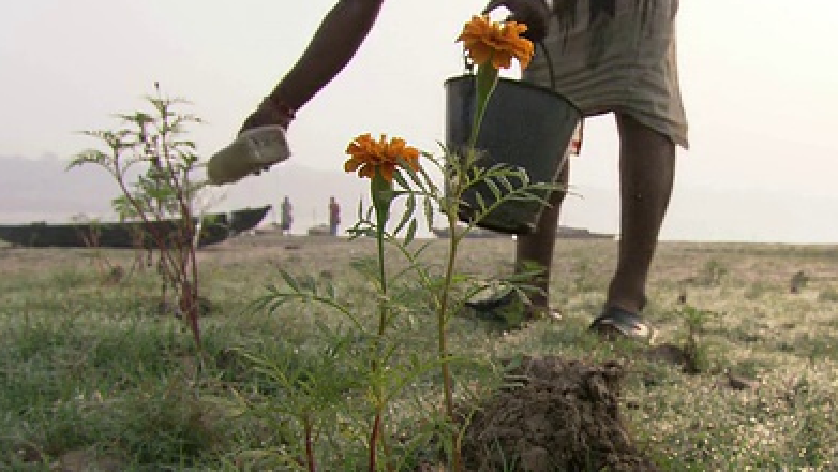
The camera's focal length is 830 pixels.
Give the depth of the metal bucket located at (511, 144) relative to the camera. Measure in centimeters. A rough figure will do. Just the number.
145
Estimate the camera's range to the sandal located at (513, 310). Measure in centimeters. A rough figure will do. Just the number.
168
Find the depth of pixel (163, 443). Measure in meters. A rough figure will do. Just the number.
1.18
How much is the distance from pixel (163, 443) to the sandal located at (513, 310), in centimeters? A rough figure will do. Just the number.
75
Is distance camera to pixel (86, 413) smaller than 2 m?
Yes
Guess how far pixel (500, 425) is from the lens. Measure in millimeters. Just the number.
996
